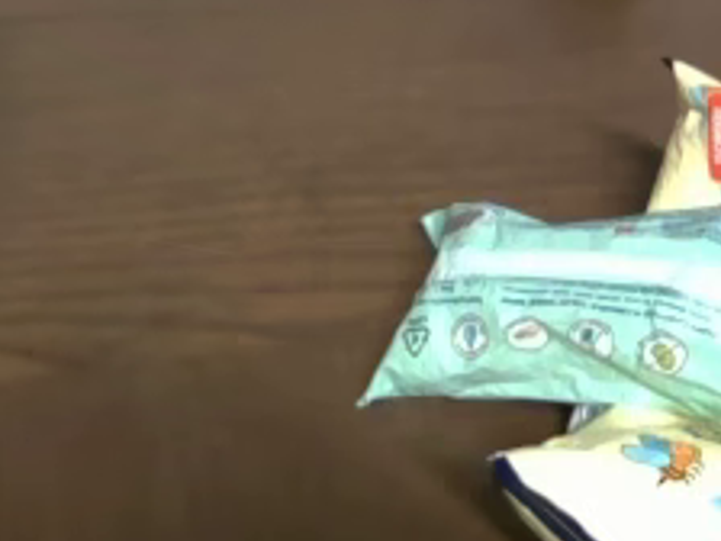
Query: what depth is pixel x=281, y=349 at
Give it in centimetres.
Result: 34.9 centimetres
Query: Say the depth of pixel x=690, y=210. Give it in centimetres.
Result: 31.3 centimetres
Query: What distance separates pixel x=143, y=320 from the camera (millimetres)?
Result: 357 millimetres
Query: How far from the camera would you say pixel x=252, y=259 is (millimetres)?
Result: 376 millimetres
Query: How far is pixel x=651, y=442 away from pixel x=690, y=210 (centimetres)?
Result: 8.2 centimetres
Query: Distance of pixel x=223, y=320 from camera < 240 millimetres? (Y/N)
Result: N
